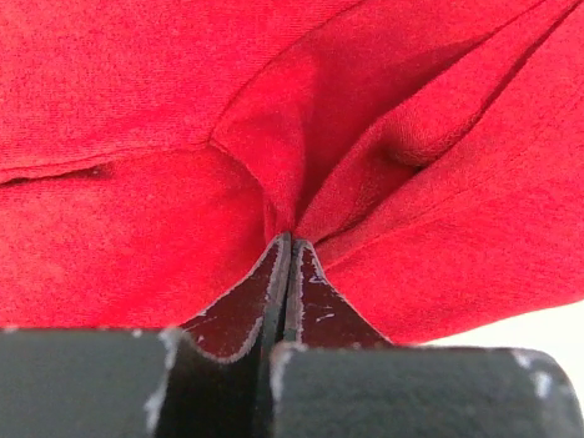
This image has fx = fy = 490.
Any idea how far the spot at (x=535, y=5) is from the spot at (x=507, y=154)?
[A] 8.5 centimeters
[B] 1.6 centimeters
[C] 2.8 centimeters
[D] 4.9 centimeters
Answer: [D]
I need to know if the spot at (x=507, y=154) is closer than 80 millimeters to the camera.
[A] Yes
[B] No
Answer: [B]
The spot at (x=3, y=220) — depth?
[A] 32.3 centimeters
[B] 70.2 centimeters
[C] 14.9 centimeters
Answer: [C]
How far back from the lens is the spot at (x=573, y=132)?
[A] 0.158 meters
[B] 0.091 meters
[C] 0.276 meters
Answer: [A]
